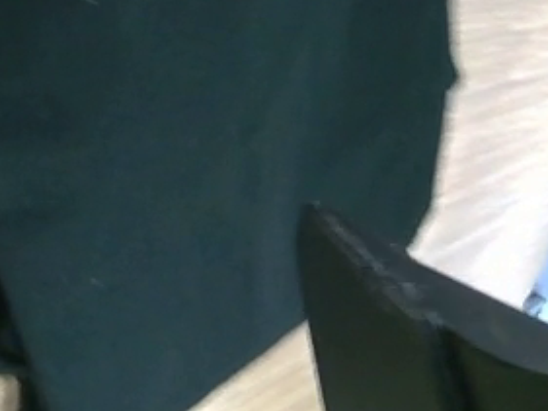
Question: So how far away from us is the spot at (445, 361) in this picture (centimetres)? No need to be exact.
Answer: 8cm

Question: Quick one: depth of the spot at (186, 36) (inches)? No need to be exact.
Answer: 8in

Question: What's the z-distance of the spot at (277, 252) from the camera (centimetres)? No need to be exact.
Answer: 29cm

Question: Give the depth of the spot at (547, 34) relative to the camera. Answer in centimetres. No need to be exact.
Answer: 46cm

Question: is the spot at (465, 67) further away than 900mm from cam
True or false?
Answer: false

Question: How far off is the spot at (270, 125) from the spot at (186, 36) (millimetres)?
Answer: 57mm

